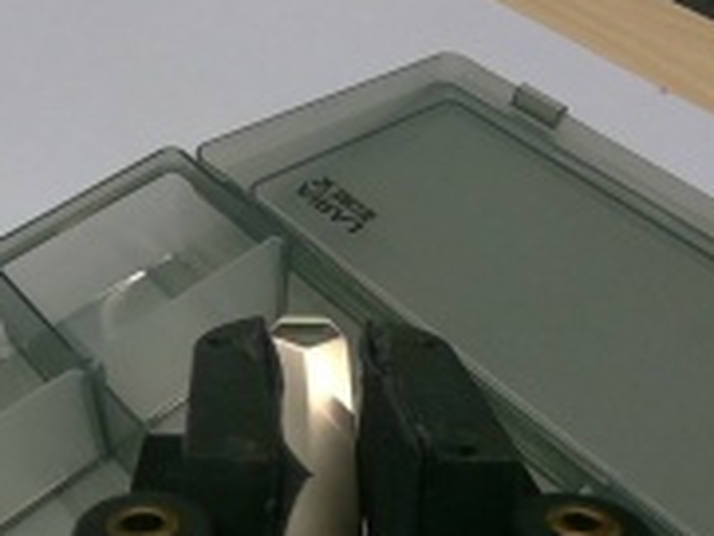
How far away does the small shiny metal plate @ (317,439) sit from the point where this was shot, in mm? Maybe 94 mm.
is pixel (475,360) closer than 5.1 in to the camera no
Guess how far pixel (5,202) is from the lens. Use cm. About 28.2 cm from the camera.
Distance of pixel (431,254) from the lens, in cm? It's roughly 28.0 cm from the lens.
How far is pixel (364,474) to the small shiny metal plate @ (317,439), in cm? Just about 0.7 cm.
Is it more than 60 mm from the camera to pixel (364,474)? yes
